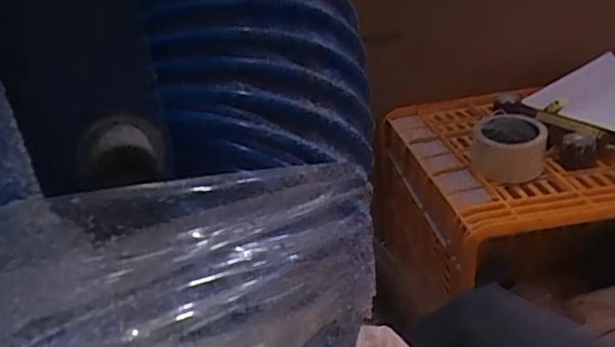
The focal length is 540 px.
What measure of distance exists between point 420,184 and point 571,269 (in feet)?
1.550

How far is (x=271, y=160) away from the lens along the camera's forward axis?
0.165m

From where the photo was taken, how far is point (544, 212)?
66.4cm

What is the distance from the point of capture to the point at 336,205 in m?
0.171

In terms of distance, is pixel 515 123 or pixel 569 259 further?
pixel 569 259

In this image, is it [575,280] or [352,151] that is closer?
[352,151]

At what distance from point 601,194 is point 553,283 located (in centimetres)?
45.6

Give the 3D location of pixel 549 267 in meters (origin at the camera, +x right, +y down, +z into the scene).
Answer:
(0.479, 0.185, 1.074)

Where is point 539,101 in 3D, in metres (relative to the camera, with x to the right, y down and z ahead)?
(0.397, -0.123, 0.929)

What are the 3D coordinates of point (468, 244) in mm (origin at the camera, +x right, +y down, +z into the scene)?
(192, 84, 647)

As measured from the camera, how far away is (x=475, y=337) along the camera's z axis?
497 mm

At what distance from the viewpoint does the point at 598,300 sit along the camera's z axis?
1.024 m

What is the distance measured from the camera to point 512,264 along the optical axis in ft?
3.467

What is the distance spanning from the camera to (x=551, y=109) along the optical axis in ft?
2.724

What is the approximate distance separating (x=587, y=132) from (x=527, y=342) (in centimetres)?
38.4

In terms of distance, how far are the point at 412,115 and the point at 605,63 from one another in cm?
34.3

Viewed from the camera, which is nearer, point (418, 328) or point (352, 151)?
point (352, 151)

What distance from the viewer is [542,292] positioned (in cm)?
107.7

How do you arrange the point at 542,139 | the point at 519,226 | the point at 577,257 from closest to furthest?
the point at 519,226
the point at 542,139
the point at 577,257

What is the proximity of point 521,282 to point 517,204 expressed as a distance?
45.4 centimetres

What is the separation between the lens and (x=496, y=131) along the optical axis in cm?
77.5

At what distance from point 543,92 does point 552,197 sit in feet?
1.103

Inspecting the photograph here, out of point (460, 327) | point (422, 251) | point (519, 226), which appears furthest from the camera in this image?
point (422, 251)
